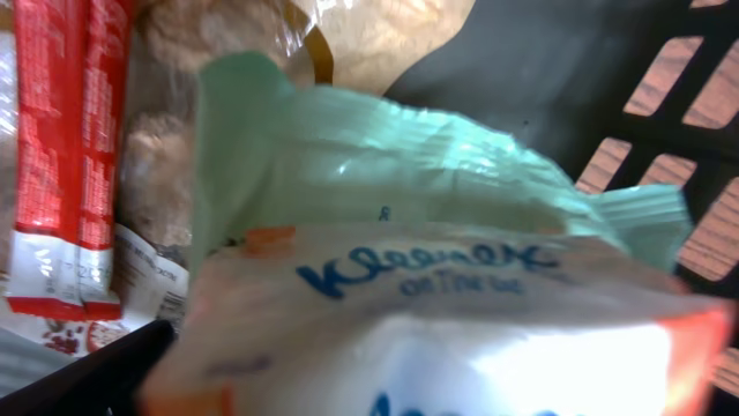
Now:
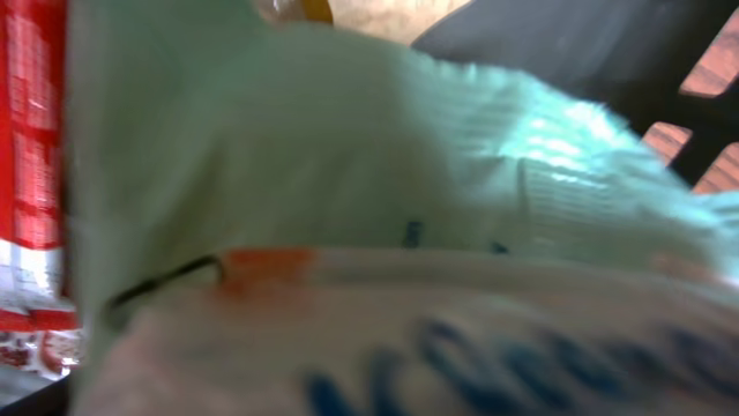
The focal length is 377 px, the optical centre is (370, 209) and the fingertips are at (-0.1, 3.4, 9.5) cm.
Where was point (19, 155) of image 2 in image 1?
[87, 174]
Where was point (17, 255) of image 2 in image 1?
[79, 255]
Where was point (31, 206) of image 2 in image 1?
[93, 214]
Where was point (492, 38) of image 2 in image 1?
[469, 70]
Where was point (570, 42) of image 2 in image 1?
[536, 71]
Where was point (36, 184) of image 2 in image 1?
[97, 196]
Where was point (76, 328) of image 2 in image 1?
[119, 319]
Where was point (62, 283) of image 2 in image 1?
[111, 279]
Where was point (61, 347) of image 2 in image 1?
[103, 337]
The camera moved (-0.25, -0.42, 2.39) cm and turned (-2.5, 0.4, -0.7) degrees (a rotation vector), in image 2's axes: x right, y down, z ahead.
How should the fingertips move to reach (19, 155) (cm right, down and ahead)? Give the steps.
Match in image 1: (87, 174)
Lens distortion: small
With the camera's turn undone = (87, 174) rotated by (2.5, -0.4, 0.7) degrees = (82, 154)
Shift in x = 82 - 19 = 63 px
Pixels from centre = 82 - 370 = -288 px
Depth = (focal length * move right - pixels from centre * move ahead) / shift = (377 * (-0.25) - (-288) * 2.39) / 63 = (-94.25 - (-688.32)) / 63 = 594.07 / 63 = 9.4 cm
Right of the camera = (x - centre x) * depth / focal length = (19 - 370) * 9.4 / 377 = -8.8 cm
Down from the camera = (y - centre y) * depth / focal length = (155 - 209) * 9.4 / 377 = -1.3 cm
From the fingertips = (right, down, depth) - fingertips = (-8.8, -1.3, 9.4) - (-0.1, 3.4, 9.5) = (-8.7, -4.7, -0.1) cm
If I closed now, would that point be between the fingertips? no
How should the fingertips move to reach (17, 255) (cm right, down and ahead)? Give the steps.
Match in image 1: (79, 255)
Lens distortion: small
With the camera's turn undone = (79, 255) rotated by (2.5, -0.4, 0.7) degrees = (76, 235)
Shift in x = 76 - 17 = 59 px
Pixels from centre = 76 - 370 = -294 px
Depth = (focal length * move right - pixels from centre * move ahead) / shift = (377 * (-0.25) - (-294) * 2.39) / 59 = (-94.25 - (-702.66)) / 59 = 608.41 / 59 = 10.3 cm
Right of the camera ~ -9.8 cm
Down from the camera ~ 1.3 cm
From the fingertips = (right, down, depth) - fingertips = (-9.8, 1.3, 10.3) - (-0.1, 3.4, 9.5) = (-9.7, -2.1, 0.8) cm
If I closed now, would that point be between the fingertips? no
